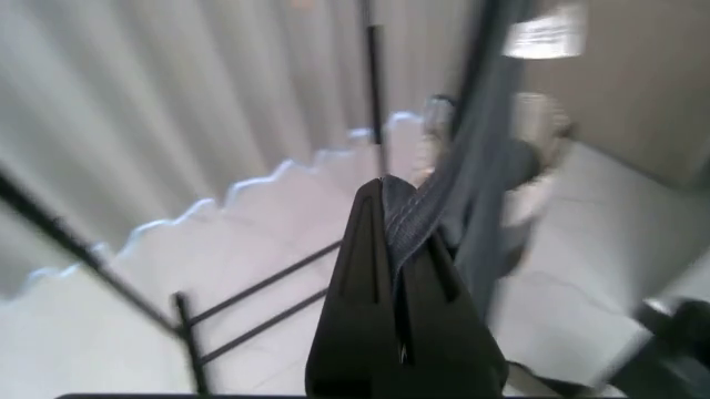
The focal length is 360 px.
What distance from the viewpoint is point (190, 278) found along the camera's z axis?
1.26 meters

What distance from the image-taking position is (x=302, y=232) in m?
1.35

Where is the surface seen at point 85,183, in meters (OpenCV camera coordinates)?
(-0.903, -0.064, 1.211)

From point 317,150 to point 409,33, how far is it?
2.018ft

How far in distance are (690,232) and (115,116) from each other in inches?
73.97

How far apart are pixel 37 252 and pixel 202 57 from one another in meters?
0.91

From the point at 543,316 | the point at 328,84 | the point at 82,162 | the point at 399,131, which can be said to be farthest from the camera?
the point at 399,131

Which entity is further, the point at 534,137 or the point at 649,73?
the point at 649,73

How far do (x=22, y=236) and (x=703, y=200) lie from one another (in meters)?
2.33

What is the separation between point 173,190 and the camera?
1391 mm

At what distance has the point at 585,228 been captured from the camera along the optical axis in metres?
1.22

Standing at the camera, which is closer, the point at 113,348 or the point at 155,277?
the point at 113,348

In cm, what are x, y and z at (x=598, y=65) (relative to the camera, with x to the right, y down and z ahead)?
(92.8, -51.6, 134.8)

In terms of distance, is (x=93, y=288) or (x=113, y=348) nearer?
(x=113, y=348)

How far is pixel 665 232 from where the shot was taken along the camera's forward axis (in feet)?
3.85

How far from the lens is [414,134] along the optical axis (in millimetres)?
1683

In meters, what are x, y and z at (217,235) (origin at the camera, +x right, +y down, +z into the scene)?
(-0.514, 0.128, 1.378)

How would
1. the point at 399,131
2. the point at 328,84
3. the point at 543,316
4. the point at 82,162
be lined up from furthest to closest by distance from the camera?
the point at 399,131, the point at 328,84, the point at 82,162, the point at 543,316

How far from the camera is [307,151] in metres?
1.54

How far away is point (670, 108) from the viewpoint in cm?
120.9

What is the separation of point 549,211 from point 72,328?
1667mm

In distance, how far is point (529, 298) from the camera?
107.1 cm

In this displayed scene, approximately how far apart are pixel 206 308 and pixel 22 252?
27.70 inches
